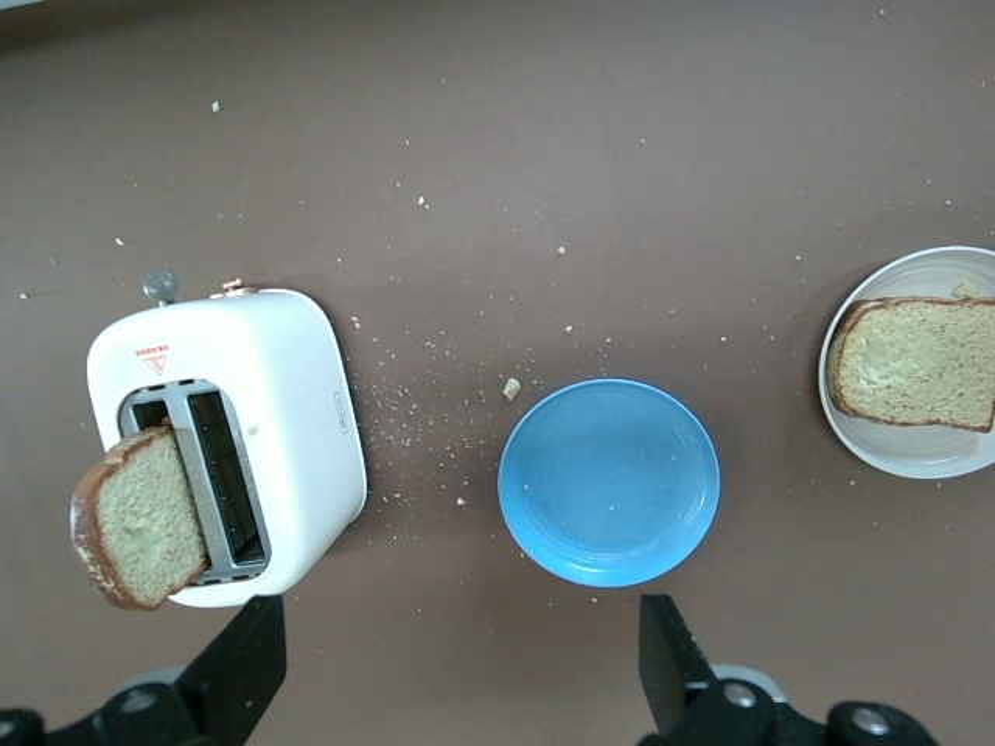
In image terms, the vertical direction the slice must move to reach the toaster is up.
The gripper backs away from the toaster by moving to the right.
To avoid the slice, the gripper should sidestep right.
